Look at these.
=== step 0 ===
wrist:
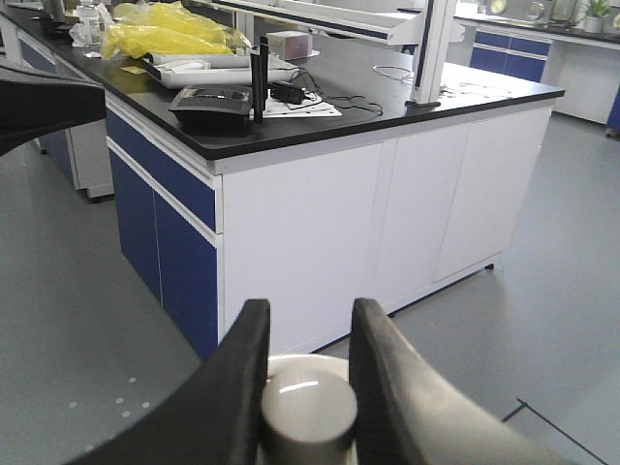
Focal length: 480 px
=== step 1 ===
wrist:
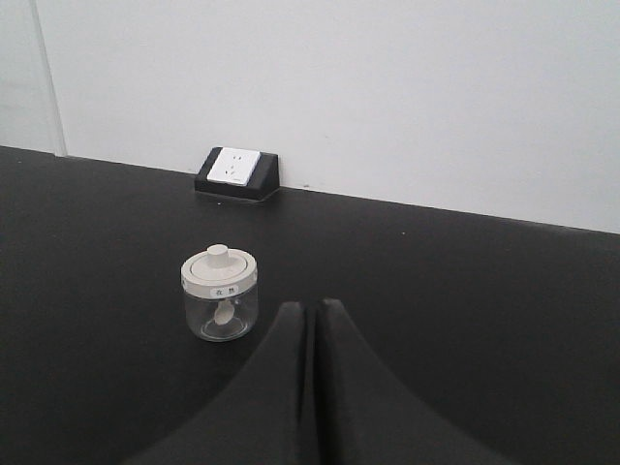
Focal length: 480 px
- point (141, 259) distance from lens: 0.70 m
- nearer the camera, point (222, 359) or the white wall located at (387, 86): point (222, 359)
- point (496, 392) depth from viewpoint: 0.46 m
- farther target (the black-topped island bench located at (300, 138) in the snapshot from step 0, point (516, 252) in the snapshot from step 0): point (516, 252) in the snapshot from step 0
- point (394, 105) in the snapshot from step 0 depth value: 1.42 m
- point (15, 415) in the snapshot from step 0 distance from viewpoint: 1.28 m
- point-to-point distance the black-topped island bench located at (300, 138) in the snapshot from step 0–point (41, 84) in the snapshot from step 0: 0.86 m
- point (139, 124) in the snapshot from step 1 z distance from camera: 1.05 m
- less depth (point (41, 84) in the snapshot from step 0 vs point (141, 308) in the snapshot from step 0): point (41, 84) in the snapshot from step 0
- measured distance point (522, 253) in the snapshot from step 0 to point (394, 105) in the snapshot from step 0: 1.23 m
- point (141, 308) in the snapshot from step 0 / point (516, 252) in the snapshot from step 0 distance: 1.68 m
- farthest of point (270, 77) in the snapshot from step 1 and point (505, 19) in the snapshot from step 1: point (270, 77) in the snapshot from step 1
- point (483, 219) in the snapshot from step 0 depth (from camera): 1.85 m
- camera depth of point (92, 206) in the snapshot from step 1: 0.87 m
